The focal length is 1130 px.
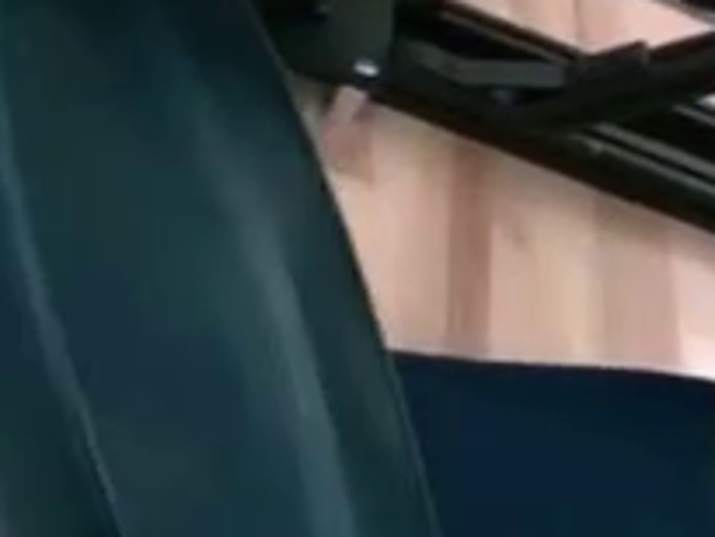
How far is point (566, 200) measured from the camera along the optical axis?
22.04 inches

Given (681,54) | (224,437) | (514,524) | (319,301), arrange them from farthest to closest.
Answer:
1. (681,54)
2. (514,524)
3. (319,301)
4. (224,437)

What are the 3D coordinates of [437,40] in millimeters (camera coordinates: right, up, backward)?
(35, 108, -578)

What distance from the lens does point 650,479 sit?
1.490ft

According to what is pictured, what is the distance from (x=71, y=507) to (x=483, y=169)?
0.458 meters

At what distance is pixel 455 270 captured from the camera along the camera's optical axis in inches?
19.48

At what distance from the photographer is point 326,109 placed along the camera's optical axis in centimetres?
52.8

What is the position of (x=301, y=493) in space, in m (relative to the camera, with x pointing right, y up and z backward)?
(-0.010, -0.041, -0.207)

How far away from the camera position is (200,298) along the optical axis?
20.3 centimetres

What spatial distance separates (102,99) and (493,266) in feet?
1.096

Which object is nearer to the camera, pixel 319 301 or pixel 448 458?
pixel 319 301

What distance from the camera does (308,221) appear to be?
0.790ft

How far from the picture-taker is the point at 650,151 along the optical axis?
585 mm

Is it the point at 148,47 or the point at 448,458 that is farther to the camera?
the point at 448,458

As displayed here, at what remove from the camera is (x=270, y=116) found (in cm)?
23.7

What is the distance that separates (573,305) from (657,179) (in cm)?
9.9

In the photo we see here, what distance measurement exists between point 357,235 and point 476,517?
135 mm

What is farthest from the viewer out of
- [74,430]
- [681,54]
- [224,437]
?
[681,54]

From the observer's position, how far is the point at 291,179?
0.786ft

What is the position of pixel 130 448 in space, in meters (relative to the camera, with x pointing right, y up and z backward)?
(-0.034, -0.026, -0.164)

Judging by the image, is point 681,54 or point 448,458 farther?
point 681,54

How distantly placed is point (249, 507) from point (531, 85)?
1.296 feet

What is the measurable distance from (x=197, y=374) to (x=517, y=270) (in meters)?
0.334
